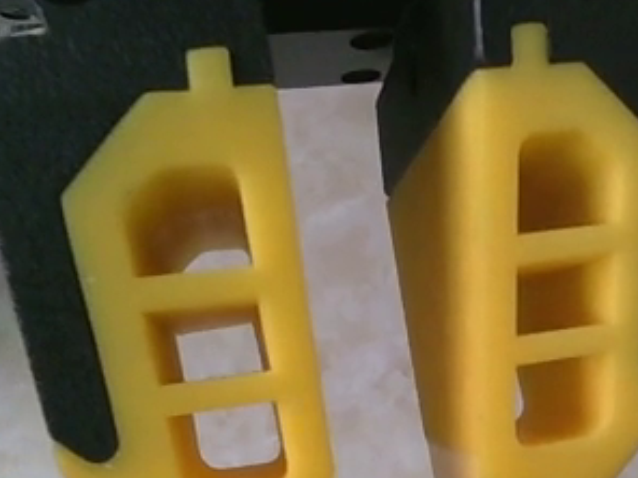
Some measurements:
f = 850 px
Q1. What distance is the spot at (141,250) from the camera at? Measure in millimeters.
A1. The spot at (141,250) has a depth from the camera of 87 mm.

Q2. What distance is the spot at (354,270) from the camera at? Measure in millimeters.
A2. The spot at (354,270) has a depth from the camera of 524 mm.

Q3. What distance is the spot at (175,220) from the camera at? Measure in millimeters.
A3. The spot at (175,220) has a depth from the camera of 92 mm.

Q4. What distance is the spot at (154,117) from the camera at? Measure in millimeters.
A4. The spot at (154,117) has a depth from the camera of 80 mm.

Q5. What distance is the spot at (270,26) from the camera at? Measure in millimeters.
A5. The spot at (270,26) has a depth from the camera of 120 mm.

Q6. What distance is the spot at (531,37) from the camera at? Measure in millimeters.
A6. The spot at (531,37) has a depth from the camera of 82 mm.

